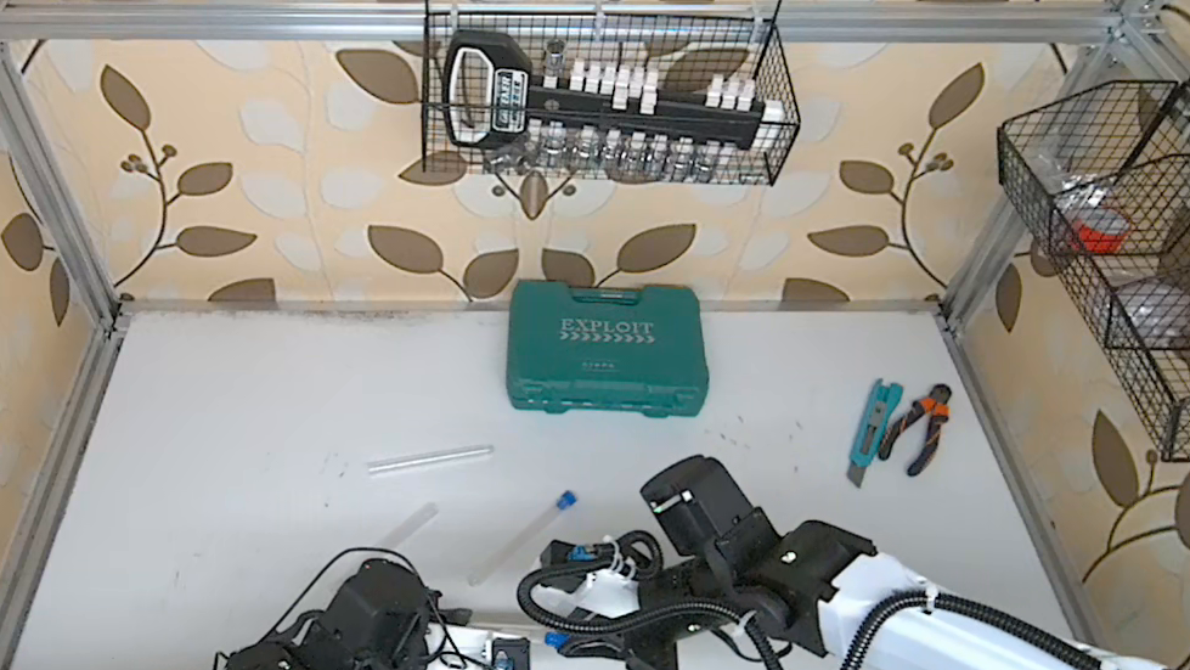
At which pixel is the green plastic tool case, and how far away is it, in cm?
(656, 364), 111.0 cm
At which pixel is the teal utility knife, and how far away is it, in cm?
(880, 404), 111.2 cm
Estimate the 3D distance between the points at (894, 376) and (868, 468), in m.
0.16
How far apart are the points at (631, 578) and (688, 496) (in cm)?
9.2
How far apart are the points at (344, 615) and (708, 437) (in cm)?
59.5
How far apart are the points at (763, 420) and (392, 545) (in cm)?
48.4
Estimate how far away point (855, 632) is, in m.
0.56
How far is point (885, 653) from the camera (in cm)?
55.3
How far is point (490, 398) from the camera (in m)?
1.12
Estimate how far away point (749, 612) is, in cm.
60.3
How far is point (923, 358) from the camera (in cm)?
117.0
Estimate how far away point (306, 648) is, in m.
0.67
